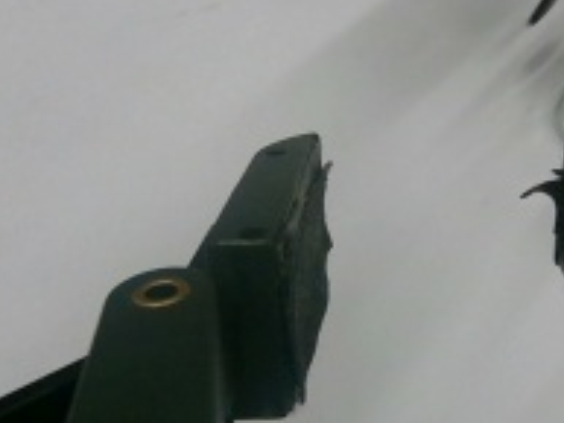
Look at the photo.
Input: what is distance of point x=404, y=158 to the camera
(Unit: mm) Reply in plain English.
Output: Depth: 262 mm.
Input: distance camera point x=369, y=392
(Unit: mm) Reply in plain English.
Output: Roughly 220 mm.
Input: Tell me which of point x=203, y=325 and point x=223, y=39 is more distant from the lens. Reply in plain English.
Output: My answer is point x=223, y=39.
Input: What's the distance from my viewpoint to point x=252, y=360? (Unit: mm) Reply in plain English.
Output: Approximately 82 mm.
